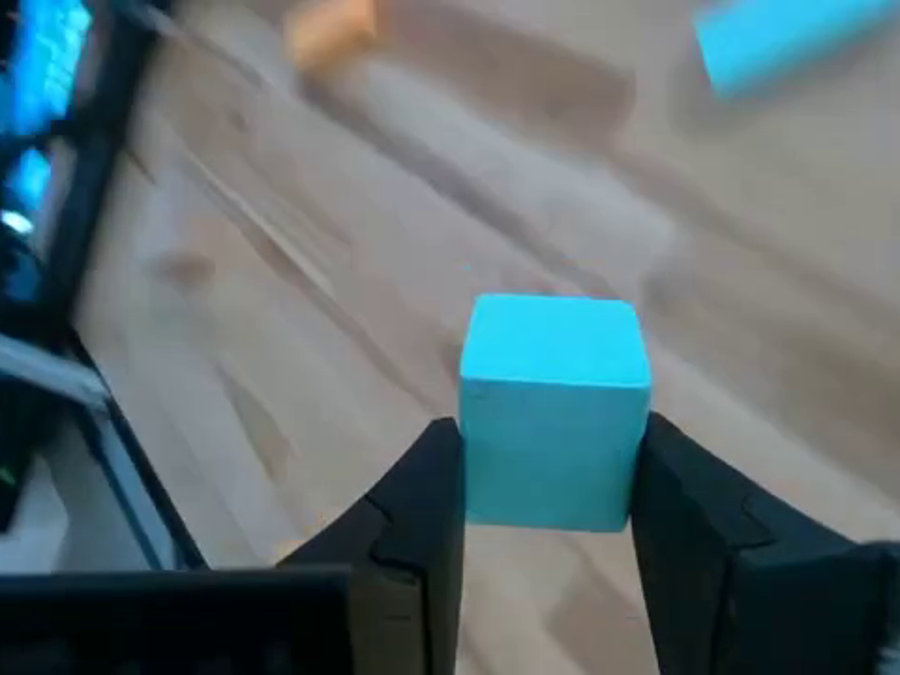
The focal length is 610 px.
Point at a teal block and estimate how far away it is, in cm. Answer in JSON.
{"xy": [555, 364], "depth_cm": 9.5}
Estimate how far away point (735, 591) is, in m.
0.064
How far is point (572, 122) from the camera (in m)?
0.270
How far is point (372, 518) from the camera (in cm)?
6.9
